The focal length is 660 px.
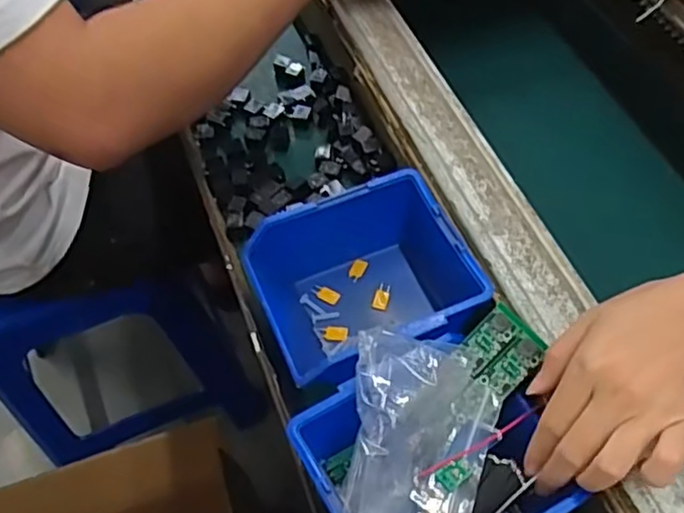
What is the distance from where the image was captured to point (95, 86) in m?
0.46

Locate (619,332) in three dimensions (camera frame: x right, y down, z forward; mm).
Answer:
(143, 39, 330)

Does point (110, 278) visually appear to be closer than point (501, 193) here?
No

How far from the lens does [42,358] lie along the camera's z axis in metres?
1.17

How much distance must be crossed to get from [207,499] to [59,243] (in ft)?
1.44

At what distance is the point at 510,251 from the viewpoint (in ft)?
1.38

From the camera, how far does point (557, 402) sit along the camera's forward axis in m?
0.34

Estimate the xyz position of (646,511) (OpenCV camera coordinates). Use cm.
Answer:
(15.7, 13.2, 32.1)

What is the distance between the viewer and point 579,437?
331 mm

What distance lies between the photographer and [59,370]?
117.1cm

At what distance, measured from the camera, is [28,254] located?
68.3 cm

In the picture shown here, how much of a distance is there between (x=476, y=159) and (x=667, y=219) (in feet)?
0.74

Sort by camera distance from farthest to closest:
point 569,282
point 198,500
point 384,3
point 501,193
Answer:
point 198,500
point 384,3
point 501,193
point 569,282

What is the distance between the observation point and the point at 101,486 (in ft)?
2.84

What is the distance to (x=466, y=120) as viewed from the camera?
498 mm

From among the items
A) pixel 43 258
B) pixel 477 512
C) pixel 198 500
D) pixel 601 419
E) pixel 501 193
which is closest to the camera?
pixel 601 419

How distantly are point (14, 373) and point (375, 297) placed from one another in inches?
21.93

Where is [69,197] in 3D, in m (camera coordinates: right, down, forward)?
(-0.269, -0.056, 0.685)

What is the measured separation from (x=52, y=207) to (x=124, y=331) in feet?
1.62

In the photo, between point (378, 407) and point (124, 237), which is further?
point (124, 237)

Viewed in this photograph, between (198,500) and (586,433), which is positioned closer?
(586,433)

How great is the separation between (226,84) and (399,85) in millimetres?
132

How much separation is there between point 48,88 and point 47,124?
0.075ft
